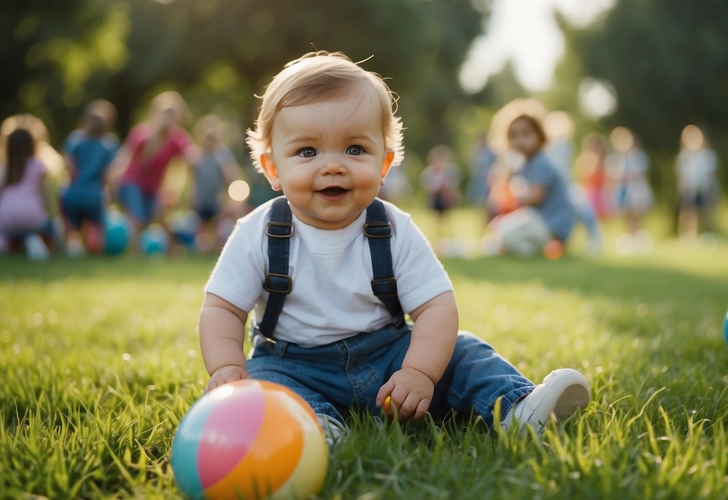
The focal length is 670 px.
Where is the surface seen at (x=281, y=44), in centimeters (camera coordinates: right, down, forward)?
(-238, -591, 1942)

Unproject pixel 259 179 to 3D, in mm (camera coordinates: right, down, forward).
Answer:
(-1672, -1119, 10791)

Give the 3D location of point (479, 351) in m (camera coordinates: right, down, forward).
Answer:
(0.42, 0.37, 2.45)

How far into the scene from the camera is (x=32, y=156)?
9.21 meters

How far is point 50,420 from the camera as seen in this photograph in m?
2.32

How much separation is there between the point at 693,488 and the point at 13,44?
23.5 meters

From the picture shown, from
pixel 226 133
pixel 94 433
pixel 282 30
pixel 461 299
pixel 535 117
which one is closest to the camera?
pixel 94 433

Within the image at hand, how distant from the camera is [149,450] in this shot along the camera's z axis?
2.09 m

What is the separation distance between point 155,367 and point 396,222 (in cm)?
134

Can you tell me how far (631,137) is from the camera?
14.5 m

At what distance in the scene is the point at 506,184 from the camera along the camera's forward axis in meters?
10.2

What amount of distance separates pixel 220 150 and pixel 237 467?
1037 cm

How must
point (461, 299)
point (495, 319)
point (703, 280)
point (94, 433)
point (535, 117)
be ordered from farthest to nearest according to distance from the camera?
point (535, 117)
point (703, 280)
point (461, 299)
point (495, 319)
point (94, 433)

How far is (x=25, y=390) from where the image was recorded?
8.78 ft

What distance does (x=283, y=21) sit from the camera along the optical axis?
1918 centimetres

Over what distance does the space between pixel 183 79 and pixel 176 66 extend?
5.30ft

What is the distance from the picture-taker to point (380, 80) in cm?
241

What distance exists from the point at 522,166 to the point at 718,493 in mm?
7829

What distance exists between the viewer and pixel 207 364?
2.23m

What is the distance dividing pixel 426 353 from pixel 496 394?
0.94 feet

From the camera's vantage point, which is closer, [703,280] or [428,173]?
[703,280]

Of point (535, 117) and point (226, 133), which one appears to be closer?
point (535, 117)
